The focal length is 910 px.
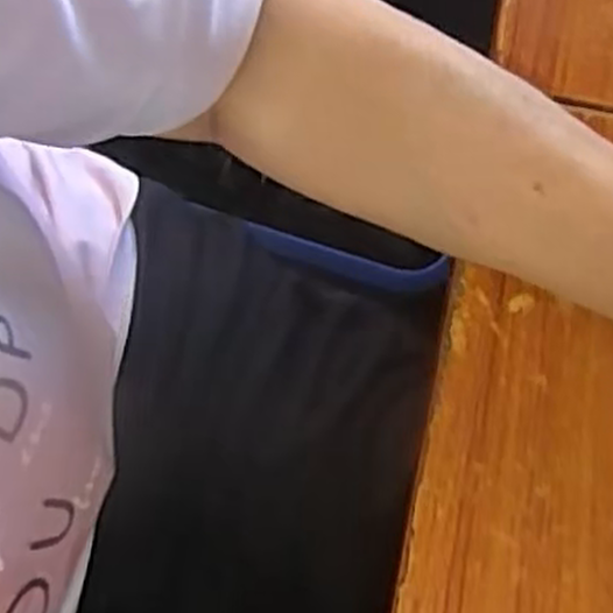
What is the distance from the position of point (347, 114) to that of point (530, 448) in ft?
0.45

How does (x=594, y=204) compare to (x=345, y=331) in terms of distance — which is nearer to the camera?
(x=594, y=204)

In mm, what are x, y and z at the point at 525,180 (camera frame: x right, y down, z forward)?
(73, -42, 296)

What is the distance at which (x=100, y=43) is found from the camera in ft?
0.87

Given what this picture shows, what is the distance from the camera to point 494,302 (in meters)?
0.34

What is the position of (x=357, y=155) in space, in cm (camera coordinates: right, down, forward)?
(1.8, -5.2, 31.1)

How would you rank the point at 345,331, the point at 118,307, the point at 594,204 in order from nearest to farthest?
the point at 594,204 → the point at 118,307 → the point at 345,331

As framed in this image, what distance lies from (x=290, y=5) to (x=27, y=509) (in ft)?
0.62

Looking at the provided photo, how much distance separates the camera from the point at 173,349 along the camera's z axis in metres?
0.44

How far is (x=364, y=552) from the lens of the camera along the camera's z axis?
0.44 meters

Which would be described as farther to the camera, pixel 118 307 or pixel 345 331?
pixel 345 331

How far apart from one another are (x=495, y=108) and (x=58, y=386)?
176mm

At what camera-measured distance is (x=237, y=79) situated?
0.31 metres

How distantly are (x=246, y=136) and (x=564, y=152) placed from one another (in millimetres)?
114

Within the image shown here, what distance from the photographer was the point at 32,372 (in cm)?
30.5

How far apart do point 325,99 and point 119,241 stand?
0.17 metres

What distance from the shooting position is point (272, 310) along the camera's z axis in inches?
17.75

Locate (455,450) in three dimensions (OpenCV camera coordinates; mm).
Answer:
(53, 50, 331)

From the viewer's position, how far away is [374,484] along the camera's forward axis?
430 millimetres

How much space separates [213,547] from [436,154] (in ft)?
0.76

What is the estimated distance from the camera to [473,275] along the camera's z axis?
0.34m

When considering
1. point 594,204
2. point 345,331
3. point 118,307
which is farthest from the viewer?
point 345,331
